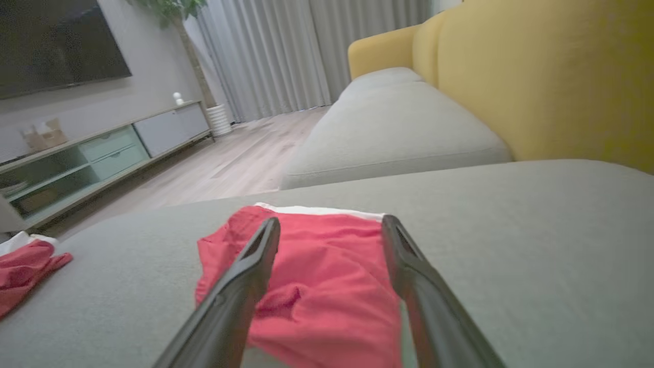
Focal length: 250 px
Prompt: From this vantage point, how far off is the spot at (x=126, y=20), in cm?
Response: Maybe 238.4 cm.

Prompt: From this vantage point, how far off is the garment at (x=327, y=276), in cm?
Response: Maybe 18.6 cm.

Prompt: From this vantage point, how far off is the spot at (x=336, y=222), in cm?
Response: Maybe 24.6 cm.

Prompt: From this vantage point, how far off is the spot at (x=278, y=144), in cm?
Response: Maybe 226.9 cm.

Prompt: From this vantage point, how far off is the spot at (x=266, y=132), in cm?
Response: Maybe 282.4 cm.

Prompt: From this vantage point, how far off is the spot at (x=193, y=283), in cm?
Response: Maybe 28.1 cm.

